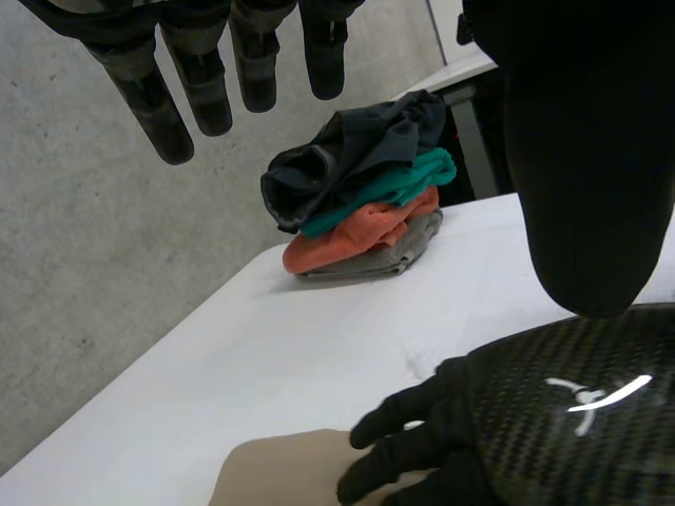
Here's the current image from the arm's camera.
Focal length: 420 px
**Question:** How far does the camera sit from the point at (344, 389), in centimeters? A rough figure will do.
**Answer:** approx. 40 centimeters

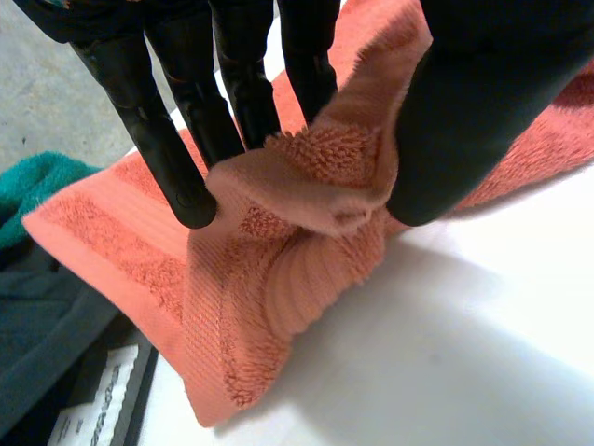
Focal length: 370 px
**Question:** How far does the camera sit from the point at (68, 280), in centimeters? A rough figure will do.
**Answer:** approx. 22 centimeters

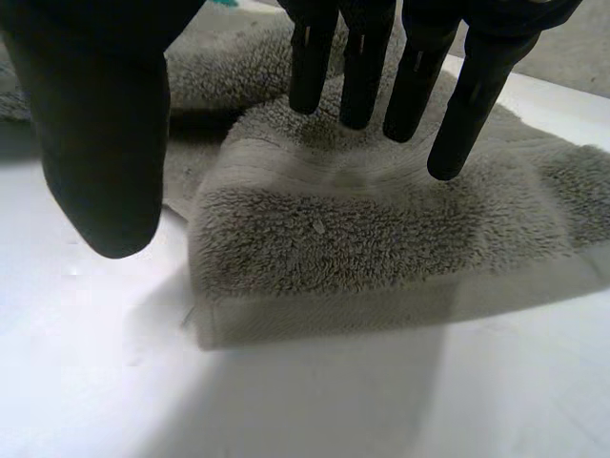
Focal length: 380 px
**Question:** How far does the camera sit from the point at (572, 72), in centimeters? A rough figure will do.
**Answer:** approx. 54 centimeters

